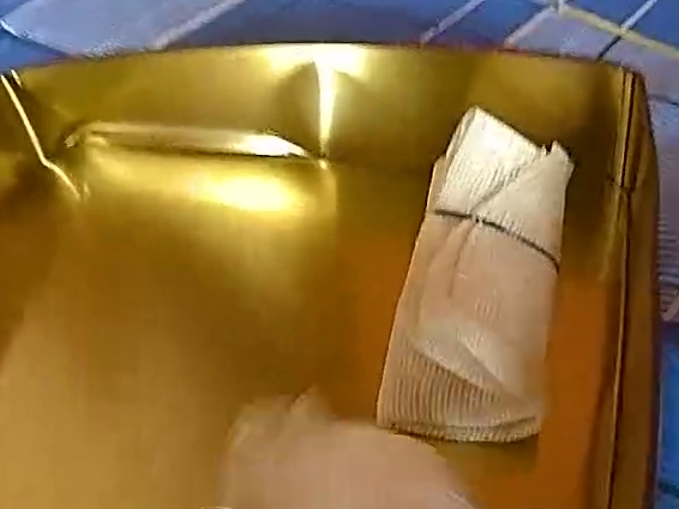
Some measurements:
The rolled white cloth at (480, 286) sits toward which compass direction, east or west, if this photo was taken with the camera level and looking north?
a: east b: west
a: east

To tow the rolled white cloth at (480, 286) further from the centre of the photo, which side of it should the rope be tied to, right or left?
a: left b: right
b: right

